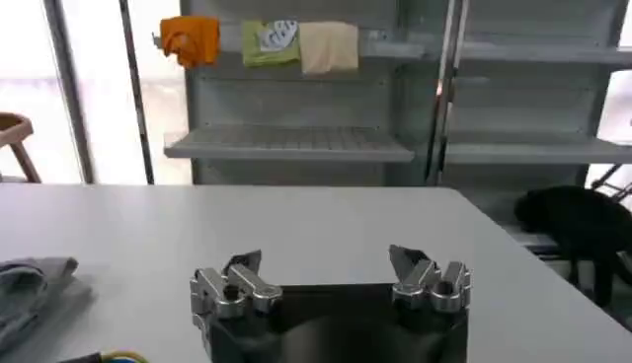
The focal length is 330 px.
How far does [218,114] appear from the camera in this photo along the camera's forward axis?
1489 millimetres

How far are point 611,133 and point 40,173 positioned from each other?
118.80 inches

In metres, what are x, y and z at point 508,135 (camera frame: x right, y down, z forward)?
(0.863, -0.239, 1.488)

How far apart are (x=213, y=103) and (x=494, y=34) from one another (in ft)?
4.185

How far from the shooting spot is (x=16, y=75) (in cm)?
165.5

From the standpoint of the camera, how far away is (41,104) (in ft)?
5.586

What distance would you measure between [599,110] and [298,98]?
1.413m

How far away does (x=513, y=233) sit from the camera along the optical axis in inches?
53.23

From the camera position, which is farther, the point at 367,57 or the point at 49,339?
the point at 367,57

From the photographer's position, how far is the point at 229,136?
1.319m

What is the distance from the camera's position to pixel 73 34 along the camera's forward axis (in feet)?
5.163

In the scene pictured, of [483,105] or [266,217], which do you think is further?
[483,105]

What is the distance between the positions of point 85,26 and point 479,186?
207.1 centimetres

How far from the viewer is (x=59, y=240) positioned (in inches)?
17.36

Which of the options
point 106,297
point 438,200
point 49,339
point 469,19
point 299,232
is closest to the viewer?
point 49,339

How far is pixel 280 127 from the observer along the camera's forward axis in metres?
1.500

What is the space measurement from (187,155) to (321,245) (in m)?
0.873

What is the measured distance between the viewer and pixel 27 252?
41.0 cm

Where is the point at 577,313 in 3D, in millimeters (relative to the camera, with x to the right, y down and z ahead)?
(267, 130, 335)

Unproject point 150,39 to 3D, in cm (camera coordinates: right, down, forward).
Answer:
(-81.4, -71.1, 155.9)

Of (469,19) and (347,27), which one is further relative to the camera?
(469,19)

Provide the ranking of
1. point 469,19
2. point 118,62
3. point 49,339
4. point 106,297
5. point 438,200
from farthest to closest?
1. point 118,62
2. point 469,19
3. point 438,200
4. point 106,297
5. point 49,339

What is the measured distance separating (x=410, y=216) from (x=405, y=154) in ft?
2.258
